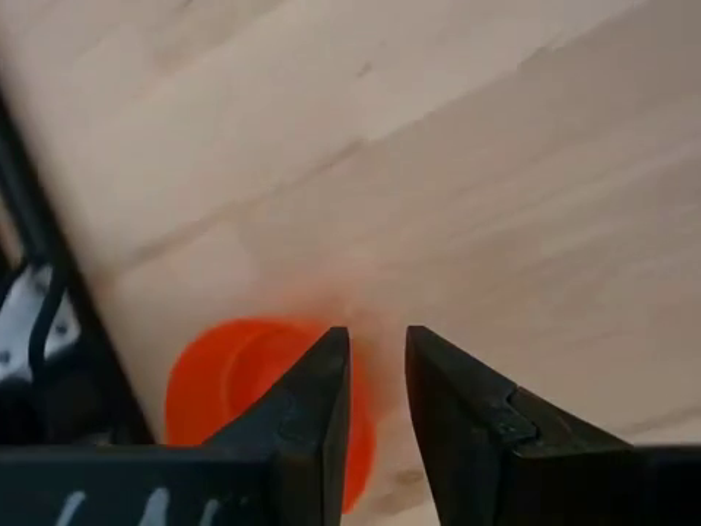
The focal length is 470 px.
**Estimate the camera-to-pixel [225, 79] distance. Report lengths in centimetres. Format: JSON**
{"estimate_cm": 26.1}

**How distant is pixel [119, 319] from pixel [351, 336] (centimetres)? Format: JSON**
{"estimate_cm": 14.6}

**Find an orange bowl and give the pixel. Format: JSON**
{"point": [240, 383]}

